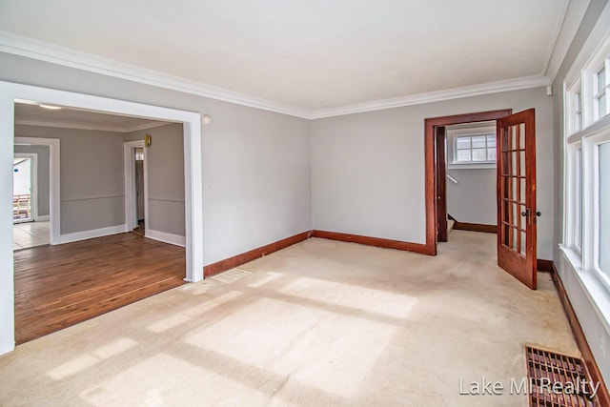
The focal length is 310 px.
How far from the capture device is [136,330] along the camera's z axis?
104 inches

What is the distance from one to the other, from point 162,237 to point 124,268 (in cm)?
181

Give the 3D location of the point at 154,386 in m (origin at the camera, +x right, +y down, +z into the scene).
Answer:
(-0.94, 1.15, 1.96)

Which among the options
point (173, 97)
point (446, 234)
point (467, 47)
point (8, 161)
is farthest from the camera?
point (446, 234)

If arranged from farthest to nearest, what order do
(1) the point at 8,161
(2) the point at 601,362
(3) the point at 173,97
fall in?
(3) the point at 173,97 → (1) the point at 8,161 → (2) the point at 601,362

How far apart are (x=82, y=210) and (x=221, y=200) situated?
4.16 meters

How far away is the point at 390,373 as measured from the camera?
204 cm

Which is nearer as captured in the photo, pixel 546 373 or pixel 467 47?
pixel 546 373

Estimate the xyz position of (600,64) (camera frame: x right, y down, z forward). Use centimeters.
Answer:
(197, -92, 208)

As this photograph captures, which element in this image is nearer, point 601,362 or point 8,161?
point 601,362

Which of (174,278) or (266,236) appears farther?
(266,236)

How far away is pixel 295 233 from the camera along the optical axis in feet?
18.8

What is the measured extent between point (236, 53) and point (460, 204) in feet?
19.3

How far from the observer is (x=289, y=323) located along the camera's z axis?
2.74 metres

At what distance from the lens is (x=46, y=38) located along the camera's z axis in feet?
8.11

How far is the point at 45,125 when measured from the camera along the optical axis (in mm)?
5930

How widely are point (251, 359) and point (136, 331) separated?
1120 mm

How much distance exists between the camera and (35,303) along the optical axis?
324cm

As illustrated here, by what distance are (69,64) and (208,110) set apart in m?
1.50

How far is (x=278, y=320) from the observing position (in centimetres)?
280

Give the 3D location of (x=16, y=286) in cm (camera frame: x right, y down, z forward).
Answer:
(-344, 99, 373)

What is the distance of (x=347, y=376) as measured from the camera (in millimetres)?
2018

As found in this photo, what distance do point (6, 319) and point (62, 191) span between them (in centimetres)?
472
